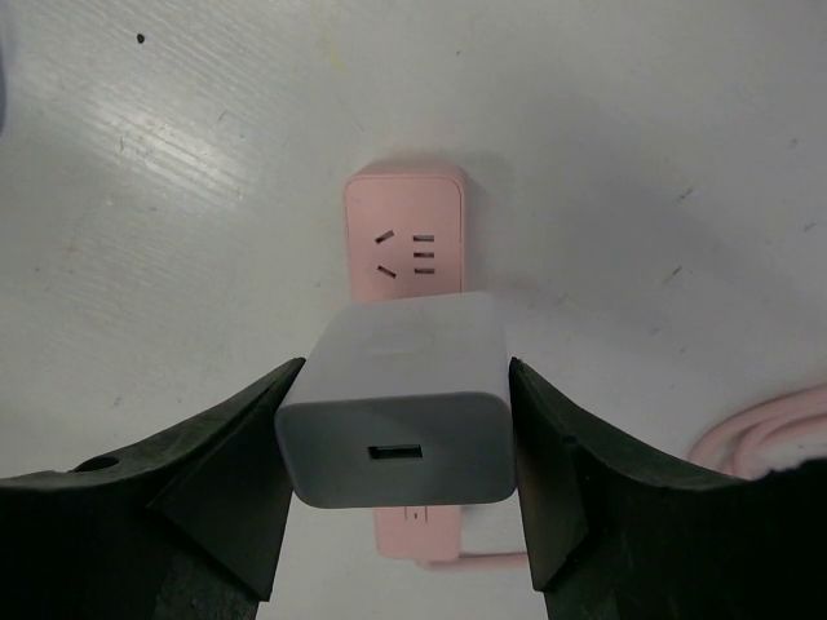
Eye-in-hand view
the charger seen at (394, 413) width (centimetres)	5.0
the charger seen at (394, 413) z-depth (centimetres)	10.7
